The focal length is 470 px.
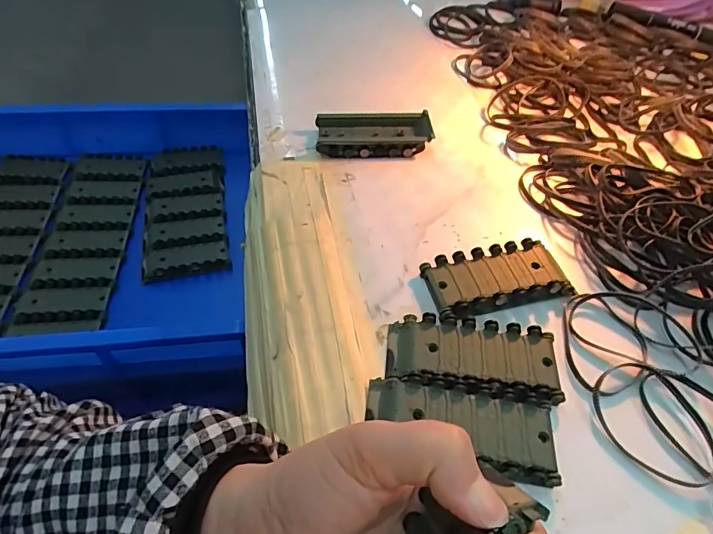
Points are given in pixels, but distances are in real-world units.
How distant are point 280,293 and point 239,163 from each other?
1.363 ft

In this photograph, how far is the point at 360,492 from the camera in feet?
0.53

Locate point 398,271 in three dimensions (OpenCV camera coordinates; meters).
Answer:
(0.029, 0.003, 0.328)

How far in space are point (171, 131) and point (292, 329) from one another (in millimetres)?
470

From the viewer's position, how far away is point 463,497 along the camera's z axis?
150mm

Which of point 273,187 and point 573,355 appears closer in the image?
point 573,355

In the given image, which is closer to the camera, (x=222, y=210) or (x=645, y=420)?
(x=645, y=420)

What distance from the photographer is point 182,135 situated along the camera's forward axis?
2.123ft

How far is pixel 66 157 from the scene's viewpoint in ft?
2.10

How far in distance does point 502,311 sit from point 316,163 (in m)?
0.20

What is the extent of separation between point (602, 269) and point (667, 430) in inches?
4.39

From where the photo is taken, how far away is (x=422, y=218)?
36.0 cm

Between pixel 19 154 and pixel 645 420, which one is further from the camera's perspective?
pixel 19 154

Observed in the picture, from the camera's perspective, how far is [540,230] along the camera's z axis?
1.176ft

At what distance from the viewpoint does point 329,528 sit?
0.539 ft

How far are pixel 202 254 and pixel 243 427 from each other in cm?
37.2

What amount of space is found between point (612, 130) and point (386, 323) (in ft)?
0.99

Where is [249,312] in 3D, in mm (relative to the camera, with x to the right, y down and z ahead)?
(-70, 30, 310)

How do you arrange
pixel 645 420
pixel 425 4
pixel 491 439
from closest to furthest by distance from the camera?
pixel 491 439, pixel 645 420, pixel 425 4

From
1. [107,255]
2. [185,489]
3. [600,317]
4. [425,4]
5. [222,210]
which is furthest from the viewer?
[425,4]

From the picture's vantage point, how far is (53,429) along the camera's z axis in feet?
0.87

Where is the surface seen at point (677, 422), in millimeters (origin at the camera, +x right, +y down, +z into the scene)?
(178, 86, 263)

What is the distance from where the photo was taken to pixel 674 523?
9.04 inches
